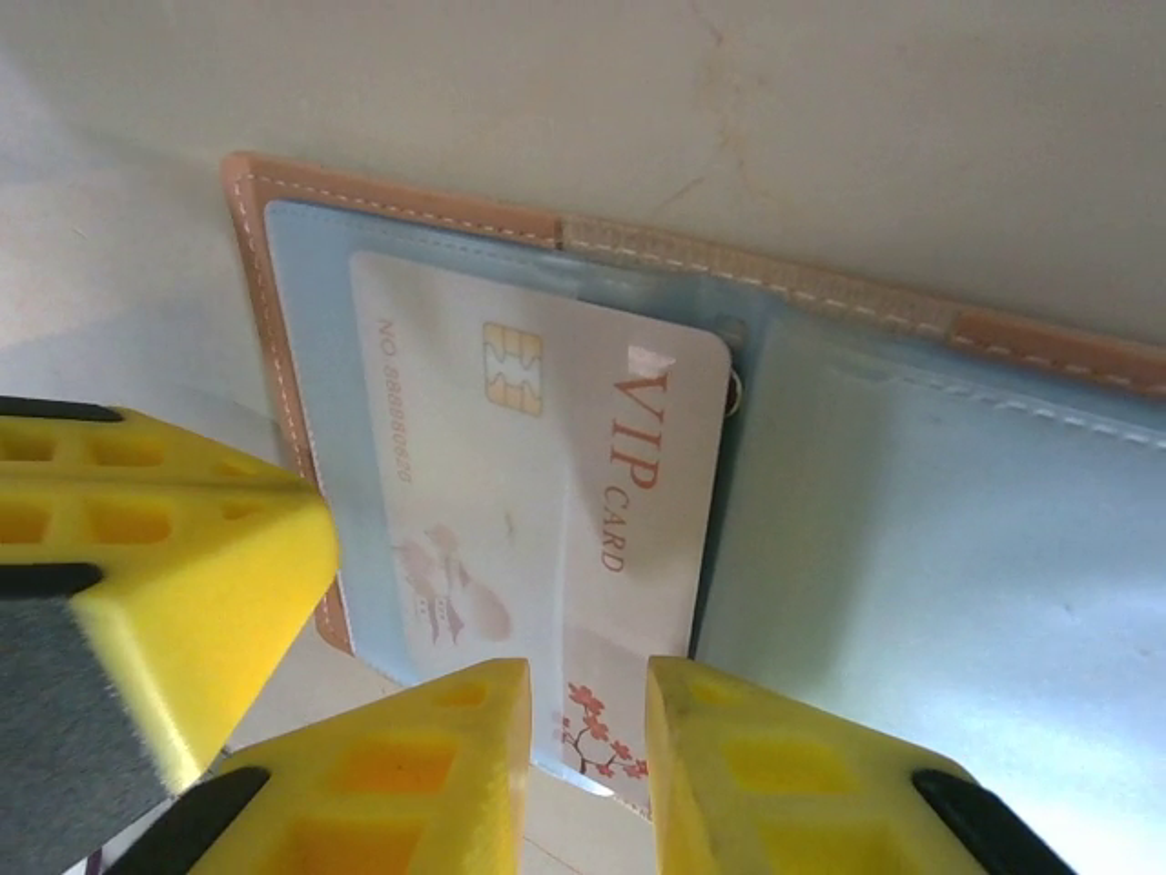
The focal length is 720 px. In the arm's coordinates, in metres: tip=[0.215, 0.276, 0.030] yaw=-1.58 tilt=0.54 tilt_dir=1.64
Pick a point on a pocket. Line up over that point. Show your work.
Pocket: at (549, 456)
Going straight down, the gripper lands at: (647, 618)
Gap right in the picture ~ -0.017 m
Gap up in the picture ~ 0.023 m
Picture right, in the arm's axes = (cos(yaw), sin(yaw)) = (cos(-1.58), sin(-1.58)) = (-0.009, -1.000)
Picture up, in the arm's axes = (-sin(yaw), cos(yaw)) = (1.000, -0.009)
Move = gap right * picture right + gap up * picture up = -0.017 * (-0.009, -1.000) + 0.023 * (1.000, -0.009) = (0.023, 0.017) m
Target = tip + move = (0.215, 0.276) + (0.023, 0.017) = (0.238, 0.293) m
Distance to move = sqrt(0.023**2 + 0.017**2) = 0.029 m
Lined up before moving (within 0.02 m)? 0.029 >= 0.02, so no
